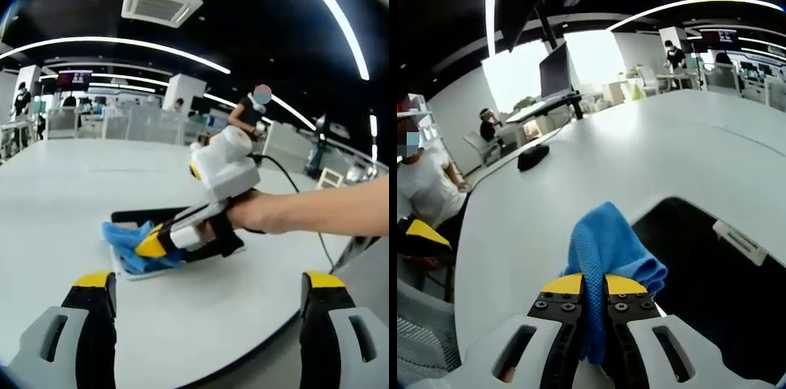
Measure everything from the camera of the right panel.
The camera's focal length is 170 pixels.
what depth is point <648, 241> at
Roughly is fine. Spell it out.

Fourteen centimetres

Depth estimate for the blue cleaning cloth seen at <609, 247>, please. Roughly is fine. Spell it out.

Twelve centimetres

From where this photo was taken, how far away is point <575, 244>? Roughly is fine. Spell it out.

Twelve centimetres

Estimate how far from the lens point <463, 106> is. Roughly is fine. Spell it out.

Two hundred ninety-seven centimetres

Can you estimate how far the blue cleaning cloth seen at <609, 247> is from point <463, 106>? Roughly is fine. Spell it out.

Four hundred eighty-four centimetres

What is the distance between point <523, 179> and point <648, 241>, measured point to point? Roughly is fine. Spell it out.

Twenty-eight centimetres

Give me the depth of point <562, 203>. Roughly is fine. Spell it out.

Twenty-three centimetres

